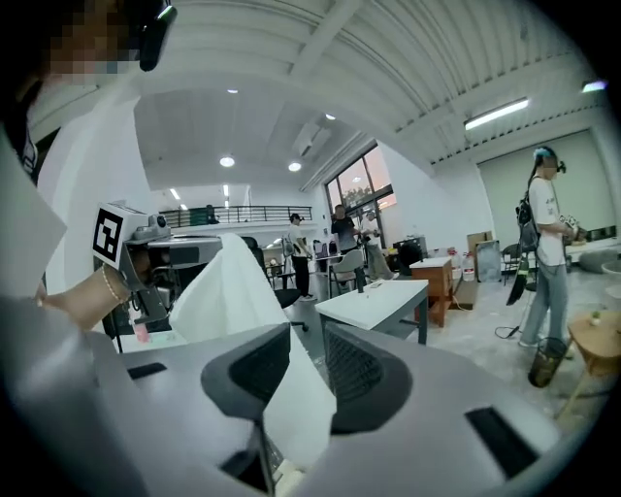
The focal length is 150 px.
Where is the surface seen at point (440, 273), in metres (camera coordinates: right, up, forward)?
(1.442, -0.233, 1.302)

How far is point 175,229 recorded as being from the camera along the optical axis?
438.4 cm

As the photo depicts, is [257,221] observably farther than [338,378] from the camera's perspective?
Yes

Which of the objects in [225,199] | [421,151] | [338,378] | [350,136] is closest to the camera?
[338,378]

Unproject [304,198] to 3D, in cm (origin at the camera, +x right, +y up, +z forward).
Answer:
(-29.1, 279.3, 735.3)

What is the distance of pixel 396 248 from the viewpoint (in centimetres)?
331.6

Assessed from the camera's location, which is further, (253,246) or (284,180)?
(284,180)

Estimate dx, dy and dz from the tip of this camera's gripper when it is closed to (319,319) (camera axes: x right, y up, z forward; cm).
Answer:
(13.0, -78.2, 160.9)

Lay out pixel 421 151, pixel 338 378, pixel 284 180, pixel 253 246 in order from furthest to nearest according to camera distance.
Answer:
pixel 284 180 > pixel 421 151 > pixel 253 246 > pixel 338 378

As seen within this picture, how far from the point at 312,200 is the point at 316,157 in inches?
83.68

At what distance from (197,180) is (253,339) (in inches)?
278.40

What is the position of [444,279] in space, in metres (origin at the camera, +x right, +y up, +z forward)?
(1.531, -0.304, 1.301)

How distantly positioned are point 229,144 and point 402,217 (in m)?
6.411

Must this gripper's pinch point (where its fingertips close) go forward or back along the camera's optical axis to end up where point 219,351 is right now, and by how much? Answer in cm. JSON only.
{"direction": "back", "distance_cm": 5.5}

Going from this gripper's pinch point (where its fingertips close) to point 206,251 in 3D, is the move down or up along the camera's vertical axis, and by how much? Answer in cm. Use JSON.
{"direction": "up", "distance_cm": 5.3}

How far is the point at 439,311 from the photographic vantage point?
1.371m

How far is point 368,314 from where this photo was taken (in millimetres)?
605

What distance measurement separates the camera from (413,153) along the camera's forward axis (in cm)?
216.7

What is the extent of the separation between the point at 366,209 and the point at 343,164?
2.039 metres

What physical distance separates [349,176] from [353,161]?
0.621 m

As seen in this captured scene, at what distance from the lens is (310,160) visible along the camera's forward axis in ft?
19.692

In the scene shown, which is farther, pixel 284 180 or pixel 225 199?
pixel 284 180

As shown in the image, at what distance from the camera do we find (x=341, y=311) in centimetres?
70.3

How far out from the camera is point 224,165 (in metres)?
4.713

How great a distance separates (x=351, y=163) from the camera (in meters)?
5.334

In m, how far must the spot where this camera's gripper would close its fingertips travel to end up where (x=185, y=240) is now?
0.147

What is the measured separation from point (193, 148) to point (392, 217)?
24.373ft
